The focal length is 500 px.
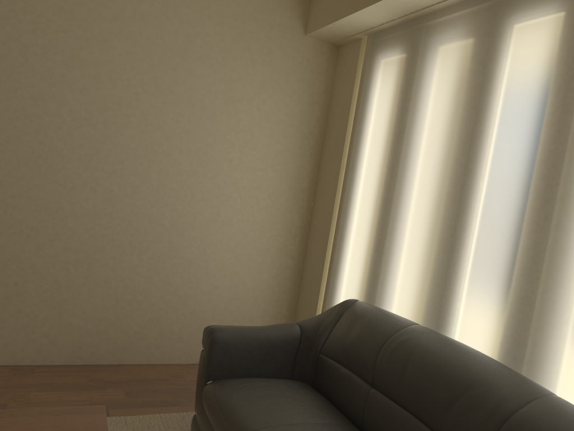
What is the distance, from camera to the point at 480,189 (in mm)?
2396

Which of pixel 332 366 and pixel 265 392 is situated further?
pixel 332 366

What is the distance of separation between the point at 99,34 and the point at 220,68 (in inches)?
32.6

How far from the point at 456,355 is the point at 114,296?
7.89 feet

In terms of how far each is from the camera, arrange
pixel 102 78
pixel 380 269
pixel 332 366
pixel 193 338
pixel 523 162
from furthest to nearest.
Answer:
1. pixel 193 338
2. pixel 102 78
3. pixel 380 269
4. pixel 332 366
5. pixel 523 162

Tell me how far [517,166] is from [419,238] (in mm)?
705

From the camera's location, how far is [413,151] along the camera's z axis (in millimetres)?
2890

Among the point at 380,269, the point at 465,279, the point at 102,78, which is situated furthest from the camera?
the point at 102,78

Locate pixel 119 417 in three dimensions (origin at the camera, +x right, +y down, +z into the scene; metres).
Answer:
(-0.96, 1.16, 2.86)

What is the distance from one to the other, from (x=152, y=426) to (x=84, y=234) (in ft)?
4.41

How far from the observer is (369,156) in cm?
332

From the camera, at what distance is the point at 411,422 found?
6.61ft

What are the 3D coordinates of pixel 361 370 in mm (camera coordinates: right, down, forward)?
(358, 741, 2378)

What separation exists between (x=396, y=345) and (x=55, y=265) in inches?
91.2

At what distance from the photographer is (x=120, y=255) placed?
3.48m

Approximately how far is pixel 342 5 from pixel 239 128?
111 centimetres

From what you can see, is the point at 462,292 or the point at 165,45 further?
the point at 165,45

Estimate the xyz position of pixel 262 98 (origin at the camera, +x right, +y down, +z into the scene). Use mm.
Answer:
(-183, -878, 3736)

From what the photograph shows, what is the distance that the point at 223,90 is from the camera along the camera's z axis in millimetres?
3612

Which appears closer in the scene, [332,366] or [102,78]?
[332,366]

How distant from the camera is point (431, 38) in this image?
9.40 ft

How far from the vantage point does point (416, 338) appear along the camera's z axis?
223cm

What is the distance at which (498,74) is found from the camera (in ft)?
7.80
